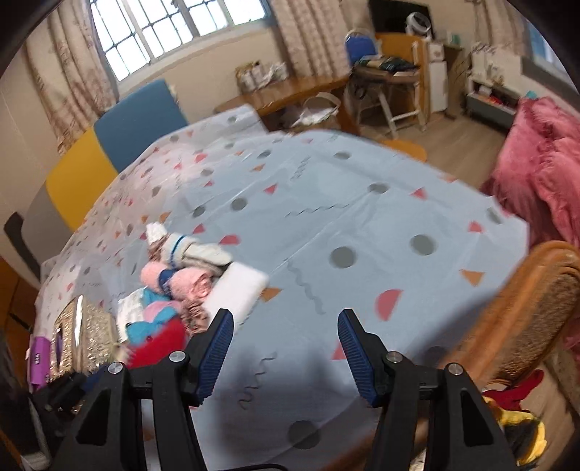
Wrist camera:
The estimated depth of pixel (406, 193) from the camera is 11.3in.
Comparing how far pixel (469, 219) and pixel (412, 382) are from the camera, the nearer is pixel (412, 382).
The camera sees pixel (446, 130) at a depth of 47.2in.
